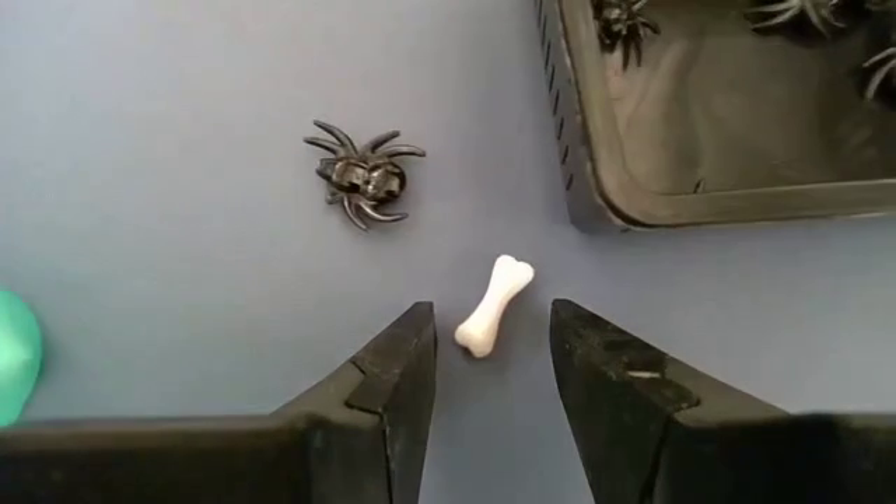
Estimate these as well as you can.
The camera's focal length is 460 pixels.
Would a robot that believes the black spider is further left than the white bone in this view be mistaken?
=> no
Which direction, right or left as seen by the camera, moves the white bone horizontally farther from the black spider?
=> right
If I add a logo on one half, which half makes it overlap the part of the basket near (728, 128), right or left?
=> right
